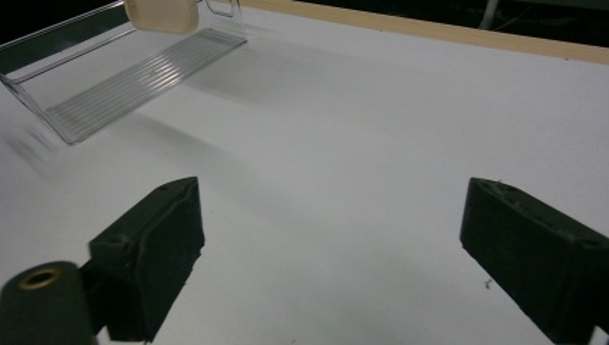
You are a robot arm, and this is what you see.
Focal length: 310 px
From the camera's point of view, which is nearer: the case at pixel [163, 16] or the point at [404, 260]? The point at [404, 260]
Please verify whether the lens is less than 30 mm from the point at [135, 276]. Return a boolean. False
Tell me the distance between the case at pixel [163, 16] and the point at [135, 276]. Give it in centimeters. About 25.6 cm
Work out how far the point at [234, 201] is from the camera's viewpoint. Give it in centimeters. About 23.6 cm
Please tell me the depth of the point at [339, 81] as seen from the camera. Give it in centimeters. About 33.1 cm
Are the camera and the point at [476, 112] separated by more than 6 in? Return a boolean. True
